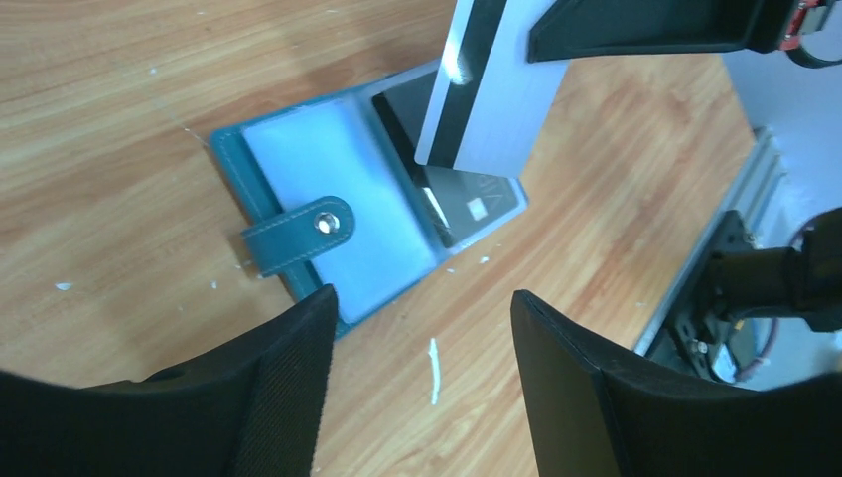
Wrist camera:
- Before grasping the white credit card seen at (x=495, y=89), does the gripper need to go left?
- No.
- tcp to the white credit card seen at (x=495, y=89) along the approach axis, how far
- 8.2 centimeters.
